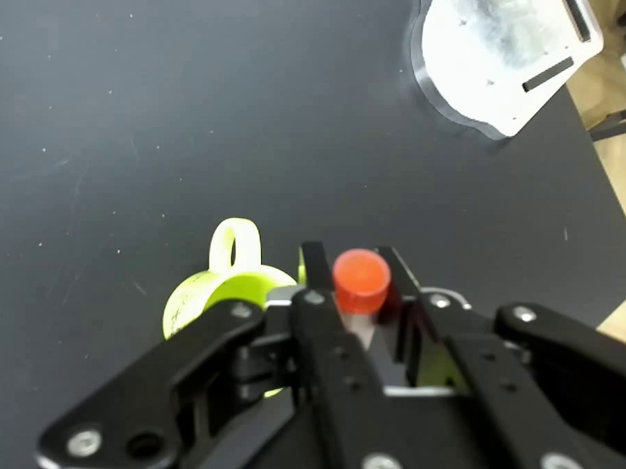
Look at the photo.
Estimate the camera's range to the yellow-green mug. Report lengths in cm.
35.1 cm
